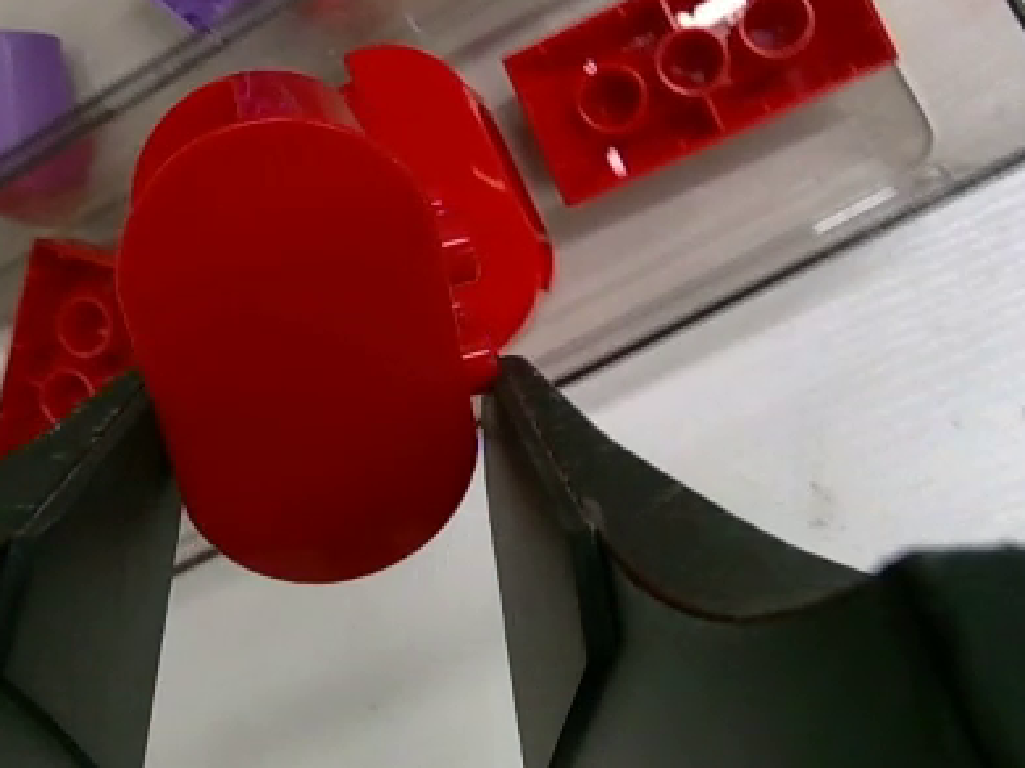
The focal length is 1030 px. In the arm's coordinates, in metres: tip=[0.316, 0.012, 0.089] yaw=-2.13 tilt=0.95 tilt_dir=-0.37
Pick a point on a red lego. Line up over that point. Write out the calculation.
Red lego: pixel (729, 46)
Where the gripper would land: (332, 376)
Error right in the image ≈ 0.059 m
Error up in the image ≈ 0.056 m
Image right, in the arm's axes = (cos(yaw), sin(yaw)) = (cos(-2.13), sin(-2.13)) = (-0.531, -0.848)
Image up, in the arm's axes = (-sin(yaw), cos(yaw)) = (0.848, -0.531)
Move = error right · image right + error up · image up = 0.059 · (-0.531, -0.848) + 0.056 · (0.848, -0.531) = (0.016, -0.080) m
Target = tip + move = (0.316, 0.012) + (0.016, -0.080) = (0.332, -0.068) m
Length of the move = √(0.016² + (-0.080)²) = 0.082 m
Lined up to begin with (within 0.02 m)? 0.082 ≥ 0.02, so no
